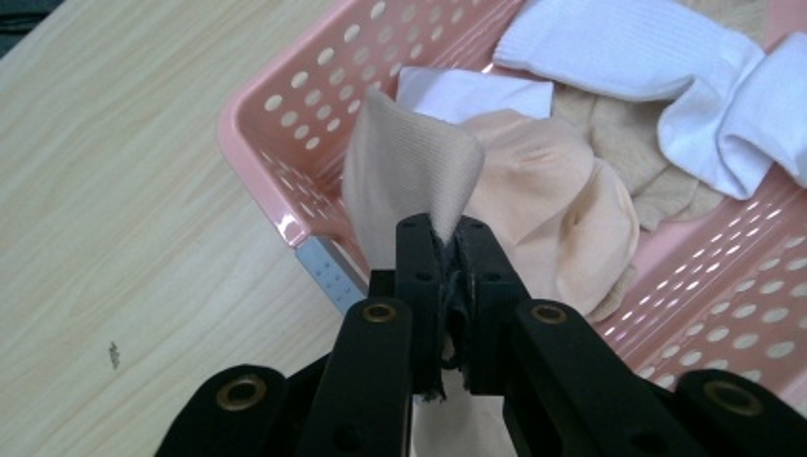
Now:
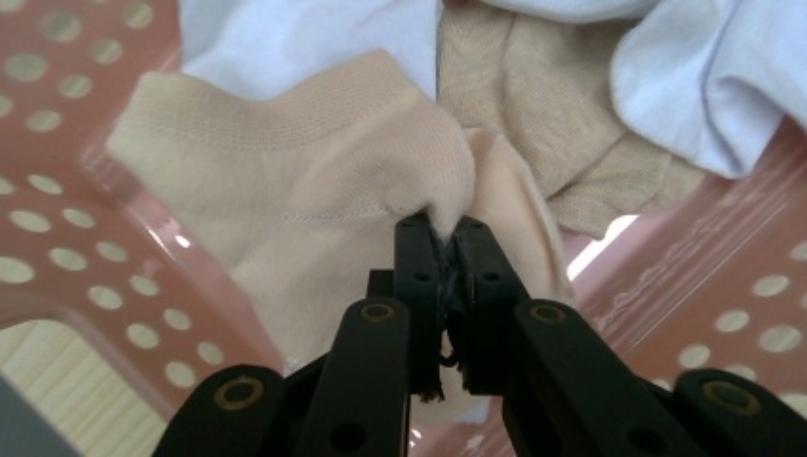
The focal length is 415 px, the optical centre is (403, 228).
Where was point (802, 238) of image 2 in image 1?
[791, 238]
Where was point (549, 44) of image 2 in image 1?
[618, 113]
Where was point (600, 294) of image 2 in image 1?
[653, 274]
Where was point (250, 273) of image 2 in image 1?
hidden
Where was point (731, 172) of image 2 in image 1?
[740, 195]
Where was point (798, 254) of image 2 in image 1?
[788, 246]
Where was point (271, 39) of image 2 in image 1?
[449, 103]
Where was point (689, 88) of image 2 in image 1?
[708, 141]
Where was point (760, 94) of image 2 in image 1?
[754, 146]
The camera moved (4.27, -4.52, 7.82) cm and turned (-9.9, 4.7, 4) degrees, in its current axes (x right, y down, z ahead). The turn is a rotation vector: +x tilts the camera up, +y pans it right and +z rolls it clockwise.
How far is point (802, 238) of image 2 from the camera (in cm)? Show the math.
Same point in image 1: (791, 238)
Lens distortion: small
Corrected for the turn = (791, 238) rotated by (9.9, -4.7, -4) degrees = (734, 143)
Shift in y = 143 - 238 = -95 px
Pixels from centre = 143 - 228 = -85 px
Depth = (focal length * move down - pixels from centre * move ahead) / shift = (415 * (-4.52) - (-85) * 7.82) / (-95) = (-1875.8 - (-664.7)) / (-95) = -1211.1 / (-95) = 12.7 cm
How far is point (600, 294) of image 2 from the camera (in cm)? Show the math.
Same point in image 1: (653, 274)
Lens distortion: small
Corrected for the turn = (653, 274) rotated by (9.9, -4.7, -4) degrees = (609, 186)
Shift in y = 186 - 294 = -108 px
Pixels from centre = 186 - 228 = -42 px
Depth = (focal length * move down - pixels from centre * move ahead) / shift = (415 * (-4.52) - (-42) * 7.82) / (-108) = (-1875.8 - (-328.44)) / (-108) = -1547.36 / (-108) = 14.3 cm
